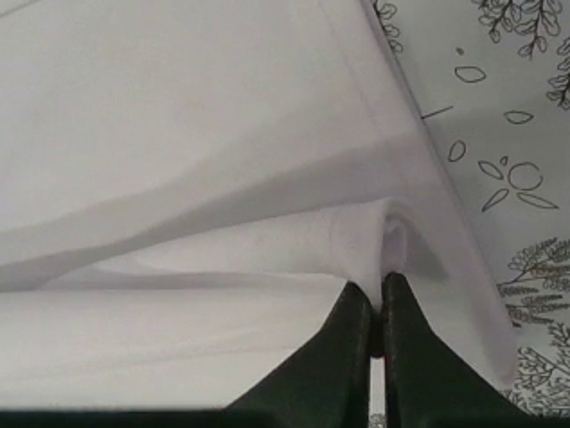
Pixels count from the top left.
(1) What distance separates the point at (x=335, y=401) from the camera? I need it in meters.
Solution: 0.082 m
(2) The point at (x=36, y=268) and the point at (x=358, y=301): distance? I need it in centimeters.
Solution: 16.6 cm
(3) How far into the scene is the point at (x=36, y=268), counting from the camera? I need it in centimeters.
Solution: 25.9 cm
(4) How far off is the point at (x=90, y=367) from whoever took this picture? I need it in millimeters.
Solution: 262 mm
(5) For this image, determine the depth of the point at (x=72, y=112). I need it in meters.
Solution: 0.213 m
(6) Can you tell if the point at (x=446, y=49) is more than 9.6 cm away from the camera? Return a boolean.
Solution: true
